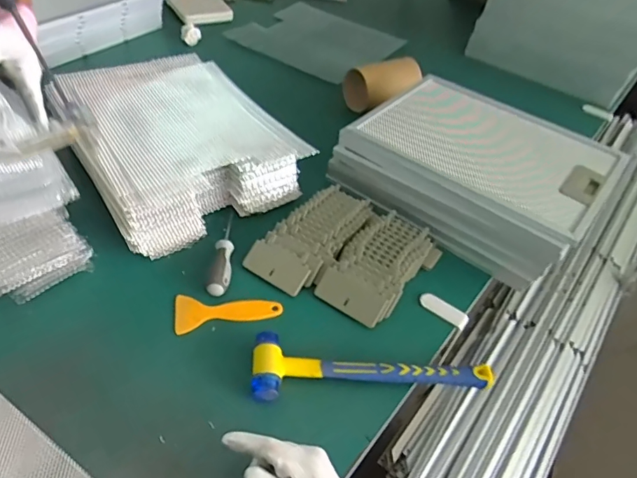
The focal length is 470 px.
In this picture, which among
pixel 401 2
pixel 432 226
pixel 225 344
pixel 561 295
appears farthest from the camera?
pixel 401 2

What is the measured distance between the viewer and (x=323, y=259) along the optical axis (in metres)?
0.609

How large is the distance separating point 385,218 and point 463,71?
0.845 m

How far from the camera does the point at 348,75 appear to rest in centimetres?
94.8

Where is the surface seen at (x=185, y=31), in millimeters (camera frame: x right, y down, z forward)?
(-306, -472, 1084)

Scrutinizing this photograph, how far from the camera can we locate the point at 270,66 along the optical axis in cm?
103.9

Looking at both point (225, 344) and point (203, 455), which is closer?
point (203, 455)

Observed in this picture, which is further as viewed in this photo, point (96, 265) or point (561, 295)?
point (561, 295)

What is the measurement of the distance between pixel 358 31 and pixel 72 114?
3.202 ft

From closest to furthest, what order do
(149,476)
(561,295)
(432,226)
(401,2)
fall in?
(149,476) → (432,226) → (561,295) → (401,2)

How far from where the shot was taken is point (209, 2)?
47.16 inches

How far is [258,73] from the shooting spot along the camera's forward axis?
40.65 inches

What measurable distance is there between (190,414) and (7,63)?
0.448 meters

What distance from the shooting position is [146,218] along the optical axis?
58.2cm

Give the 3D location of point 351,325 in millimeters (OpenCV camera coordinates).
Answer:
(40, 107, 580)

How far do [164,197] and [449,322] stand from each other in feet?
1.294

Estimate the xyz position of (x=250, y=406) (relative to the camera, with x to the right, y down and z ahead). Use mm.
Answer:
(-73, 178, 486)

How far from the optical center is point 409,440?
2.012ft

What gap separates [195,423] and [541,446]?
20.13 inches

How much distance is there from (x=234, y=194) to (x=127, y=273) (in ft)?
0.617

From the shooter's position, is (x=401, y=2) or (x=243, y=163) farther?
(x=401, y=2)

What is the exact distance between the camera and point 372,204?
73.6cm

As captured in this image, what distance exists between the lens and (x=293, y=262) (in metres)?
0.611
